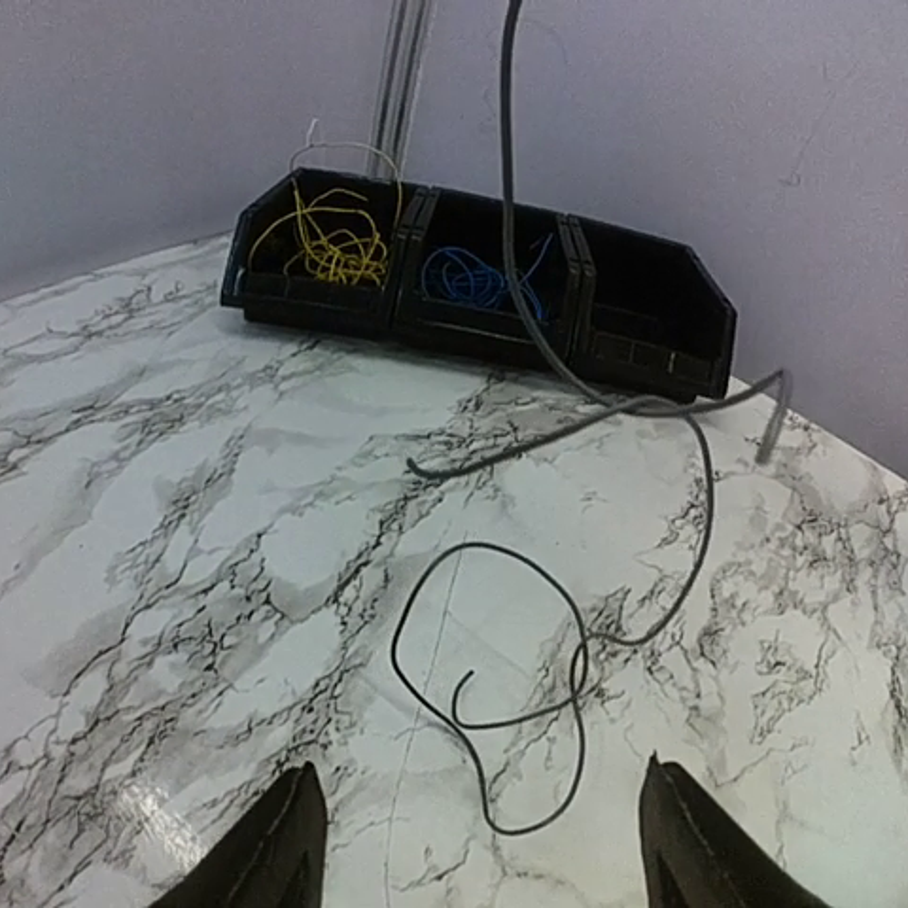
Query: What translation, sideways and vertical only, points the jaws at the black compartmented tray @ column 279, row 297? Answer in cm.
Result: left 13.5, then up 2.2
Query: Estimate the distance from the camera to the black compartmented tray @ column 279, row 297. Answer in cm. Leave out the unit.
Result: 40.4
